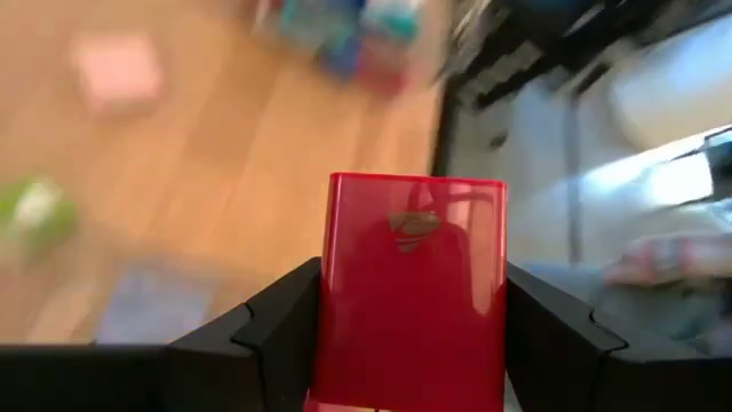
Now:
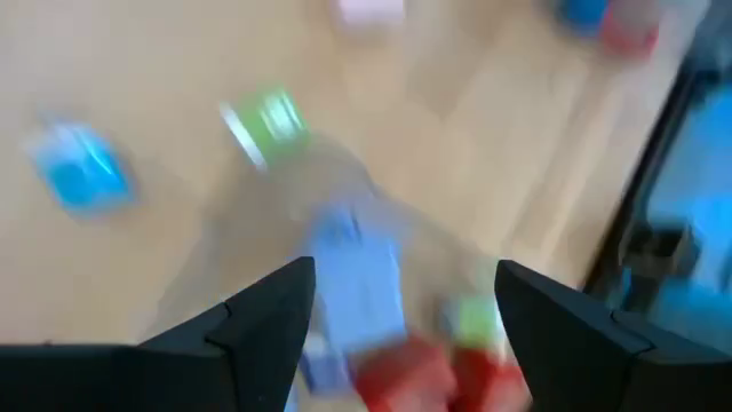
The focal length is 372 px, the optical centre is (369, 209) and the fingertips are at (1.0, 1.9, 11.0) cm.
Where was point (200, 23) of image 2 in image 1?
out of view
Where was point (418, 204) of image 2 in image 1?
[226, 254]
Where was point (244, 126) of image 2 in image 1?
out of view
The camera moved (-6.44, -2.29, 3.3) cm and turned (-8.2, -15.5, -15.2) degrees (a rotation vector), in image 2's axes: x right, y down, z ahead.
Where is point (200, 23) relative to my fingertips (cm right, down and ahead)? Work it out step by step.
In image 1: out of view, so can't triangulate
Estimated depth ~ 22.1 cm
Right of the camera ~ -10.2 cm
Down from the camera ~ -11.2 cm
From the fingertips = (right, down, depth) - fingertips = (-10.2, -11.2, 22.1) - (1.0, 1.9, 11.0) = (-11.2, -13.1, 11.1) cm
Would the fingertips close on that exact spot? no
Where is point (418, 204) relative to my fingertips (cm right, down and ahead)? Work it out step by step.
In image 1: (226, 254)
Lens distortion: small
With the camera's turn undone = (226, 254) rotated by (8.2, 15.5, 15.2) degrees = (333, 176)
Disparity in x = 333 - 418 = -85 px
Pixels from centre = 333 - 369 = -36 px
Depth = (focal length * move right - pixels from centre * move ahead) / disparity = (372 * (-6.44) - (-36) * 3.3) / (-85) = (-2395.68 - (-118.8)) / (-85) = -2276.88 / (-85) = 26.8 cm
Right of the camera = (x - centre x) * depth / focal length = (418 - 369) * 26.8 / 372 = 3.5 cm
Down from the camera = (y - centre y) * depth / focal length = (204 - 209) * 26.8 / 372 = -0.4 cm
From the fingertips = (right, down, depth) - fingertips = (3.5, -0.4, 26.8) - (1.0, 1.9, 11.0) = (2.5, -2.3, 15.8) cm
Would the fingertips close on that exact spot? no
